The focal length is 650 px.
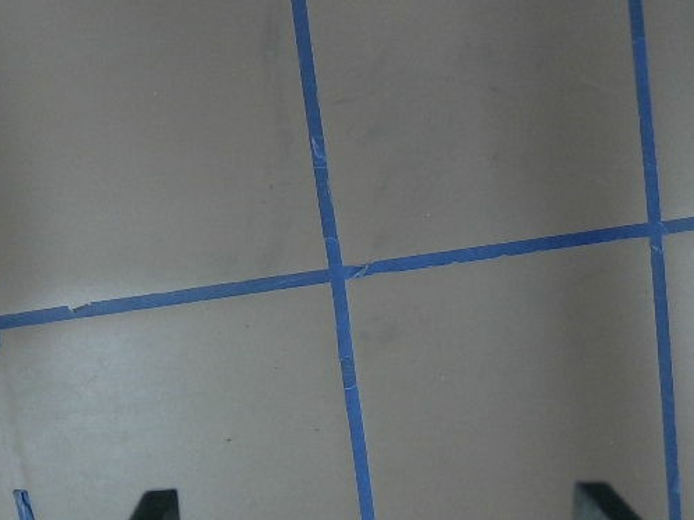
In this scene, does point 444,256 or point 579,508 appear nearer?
point 579,508

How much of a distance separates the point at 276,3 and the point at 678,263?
0.346 metres

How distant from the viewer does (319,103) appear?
1.480 ft

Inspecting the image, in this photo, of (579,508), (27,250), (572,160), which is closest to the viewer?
(579,508)

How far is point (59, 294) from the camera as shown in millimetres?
446

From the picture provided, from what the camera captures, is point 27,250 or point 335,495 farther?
point 335,495

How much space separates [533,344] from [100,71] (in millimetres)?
362

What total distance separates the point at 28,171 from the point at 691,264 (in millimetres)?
481

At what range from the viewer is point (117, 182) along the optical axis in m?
0.443

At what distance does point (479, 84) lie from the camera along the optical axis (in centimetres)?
46.0

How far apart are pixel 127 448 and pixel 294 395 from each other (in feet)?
0.414

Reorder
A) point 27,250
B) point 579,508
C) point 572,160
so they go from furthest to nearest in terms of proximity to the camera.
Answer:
point 572,160 > point 27,250 > point 579,508

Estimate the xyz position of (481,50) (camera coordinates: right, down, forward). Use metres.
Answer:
(0.094, -0.147, 0.458)

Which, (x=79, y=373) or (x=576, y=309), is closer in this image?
(x=79, y=373)

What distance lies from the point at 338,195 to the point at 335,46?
102 mm

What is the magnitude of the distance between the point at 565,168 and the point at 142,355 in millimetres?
331

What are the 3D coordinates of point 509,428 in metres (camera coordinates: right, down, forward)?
(0.122, 0.127, 0.488)

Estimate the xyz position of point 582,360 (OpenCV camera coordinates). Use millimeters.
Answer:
(175, 75, 488)

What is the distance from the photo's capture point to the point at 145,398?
1.505ft

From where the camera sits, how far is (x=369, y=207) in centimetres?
46.2

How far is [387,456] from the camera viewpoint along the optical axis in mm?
481

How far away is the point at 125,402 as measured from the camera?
458mm

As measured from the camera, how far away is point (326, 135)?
1.488 ft
